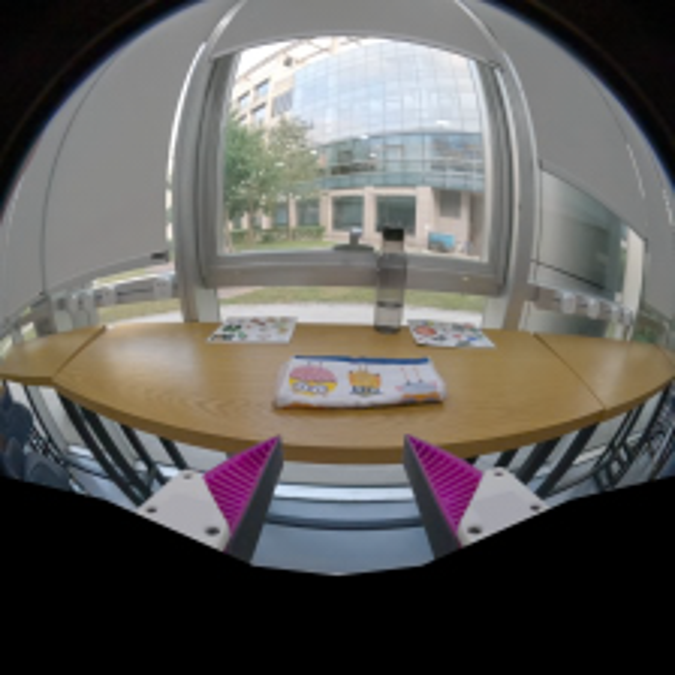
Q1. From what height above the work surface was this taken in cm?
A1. The camera is at 26.7 cm.

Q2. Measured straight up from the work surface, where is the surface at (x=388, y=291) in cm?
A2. Its height is 10.5 cm.

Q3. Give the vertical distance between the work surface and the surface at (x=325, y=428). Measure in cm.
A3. Its height is 0.0 cm.

